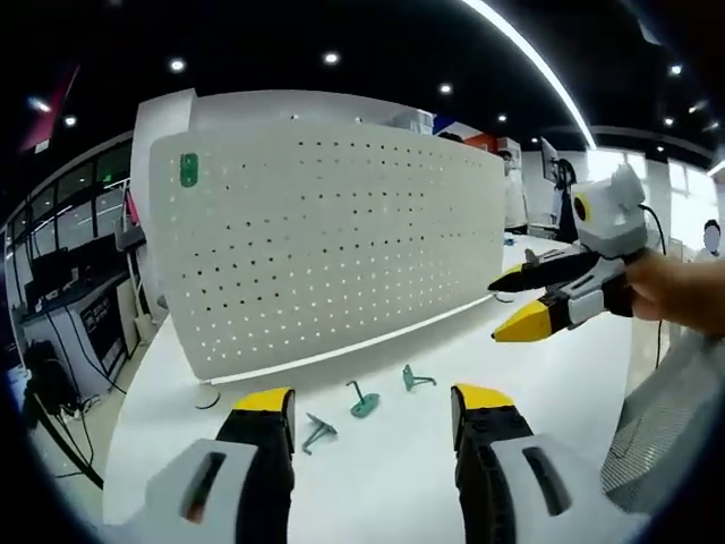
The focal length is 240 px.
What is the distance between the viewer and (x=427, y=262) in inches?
17.20

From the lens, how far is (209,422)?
0.222 m

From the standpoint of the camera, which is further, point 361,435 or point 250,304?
point 250,304

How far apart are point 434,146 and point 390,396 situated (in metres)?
0.420

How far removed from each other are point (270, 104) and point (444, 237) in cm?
287.6

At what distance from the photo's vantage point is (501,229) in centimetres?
53.7

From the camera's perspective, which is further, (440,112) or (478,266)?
(440,112)

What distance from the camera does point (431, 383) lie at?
31.0cm

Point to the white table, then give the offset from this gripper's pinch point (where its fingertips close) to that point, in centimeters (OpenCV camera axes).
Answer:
(544,374), offset (27.7, 10.1, 15.3)

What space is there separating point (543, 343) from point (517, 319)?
0.308 m

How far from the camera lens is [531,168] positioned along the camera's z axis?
13.591 feet

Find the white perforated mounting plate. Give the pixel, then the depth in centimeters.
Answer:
(329,244), 33.9 centimeters

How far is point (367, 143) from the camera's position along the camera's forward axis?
324 mm

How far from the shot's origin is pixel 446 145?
39.5cm

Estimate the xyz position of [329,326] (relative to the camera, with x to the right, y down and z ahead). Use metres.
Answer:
(-0.063, 0.078, 0.372)

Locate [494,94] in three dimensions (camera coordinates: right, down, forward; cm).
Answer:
(201.5, -293.4, 259.6)

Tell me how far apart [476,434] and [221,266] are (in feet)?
1.046

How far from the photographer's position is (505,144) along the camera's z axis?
3.895 m

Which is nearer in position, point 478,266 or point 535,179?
point 478,266
